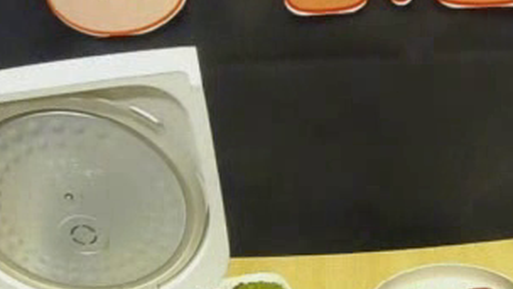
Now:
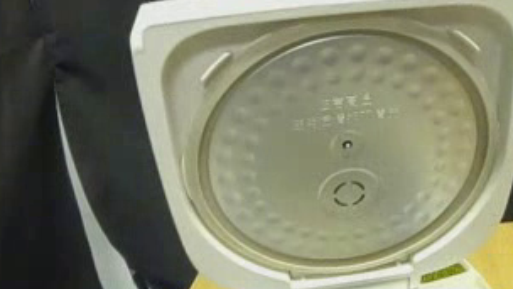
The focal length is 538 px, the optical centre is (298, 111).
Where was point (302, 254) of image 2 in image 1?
[66, 281]
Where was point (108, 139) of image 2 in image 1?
hidden
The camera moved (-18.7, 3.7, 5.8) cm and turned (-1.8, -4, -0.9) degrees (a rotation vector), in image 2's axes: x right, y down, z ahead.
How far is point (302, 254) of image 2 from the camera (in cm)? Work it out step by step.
In image 1: (66, 281)
Lens distortion: too large to triangulate
Depth by eye ≈ 40.0 cm
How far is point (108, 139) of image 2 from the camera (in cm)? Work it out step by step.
In image 1: hidden, so can't triangulate
Depth by eye ≈ 99.6 cm
